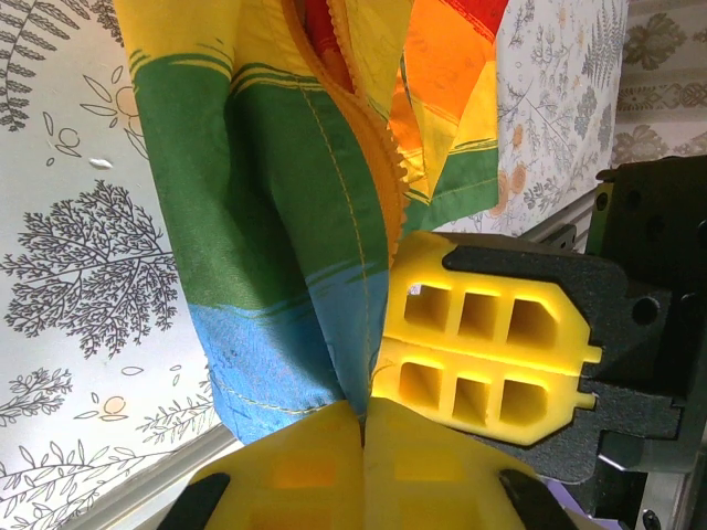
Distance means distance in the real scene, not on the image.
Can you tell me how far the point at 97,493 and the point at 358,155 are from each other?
0.17 metres

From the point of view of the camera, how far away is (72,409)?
15.5 centimetres

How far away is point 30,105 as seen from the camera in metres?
0.13

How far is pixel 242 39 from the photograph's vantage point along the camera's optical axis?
4.08 inches

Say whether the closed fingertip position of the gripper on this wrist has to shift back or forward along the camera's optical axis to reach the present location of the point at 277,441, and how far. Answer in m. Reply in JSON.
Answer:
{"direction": "back", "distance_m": 0.020}

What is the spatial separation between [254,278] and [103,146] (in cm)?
8.8

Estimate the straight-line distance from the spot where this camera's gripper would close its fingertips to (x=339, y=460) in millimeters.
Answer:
26

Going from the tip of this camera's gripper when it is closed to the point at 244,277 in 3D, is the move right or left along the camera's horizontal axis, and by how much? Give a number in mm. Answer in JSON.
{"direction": "left", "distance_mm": 29}

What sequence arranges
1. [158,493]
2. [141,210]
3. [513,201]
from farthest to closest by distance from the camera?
[513,201], [158,493], [141,210]

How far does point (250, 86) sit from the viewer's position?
10.1 centimetres

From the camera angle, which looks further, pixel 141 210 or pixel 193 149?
pixel 141 210

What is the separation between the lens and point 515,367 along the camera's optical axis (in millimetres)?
97

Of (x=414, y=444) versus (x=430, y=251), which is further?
(x=430, y=251)

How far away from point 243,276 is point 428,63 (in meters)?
0.20

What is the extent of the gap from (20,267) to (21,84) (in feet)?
0.18

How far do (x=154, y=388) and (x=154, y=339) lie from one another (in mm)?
21

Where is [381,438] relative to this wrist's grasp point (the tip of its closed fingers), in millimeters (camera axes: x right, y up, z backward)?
(2, 5, 20)

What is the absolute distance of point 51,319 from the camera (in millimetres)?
145

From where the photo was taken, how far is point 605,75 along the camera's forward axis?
20.68 inches

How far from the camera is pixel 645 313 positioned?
3.70 inches

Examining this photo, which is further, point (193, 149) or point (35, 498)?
point (35, 498)

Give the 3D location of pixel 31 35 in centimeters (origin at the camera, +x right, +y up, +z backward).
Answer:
(-9.8, 6.9, -12.8)

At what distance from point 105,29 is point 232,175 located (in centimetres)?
8.6

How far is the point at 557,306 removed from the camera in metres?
0.09

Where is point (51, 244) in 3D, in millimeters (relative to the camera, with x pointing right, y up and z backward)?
(-102, 7, -142)

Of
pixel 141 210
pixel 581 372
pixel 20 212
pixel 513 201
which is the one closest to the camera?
pixel 581 372

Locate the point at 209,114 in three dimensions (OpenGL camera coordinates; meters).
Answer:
(-0.034, 0.035, -0.099)
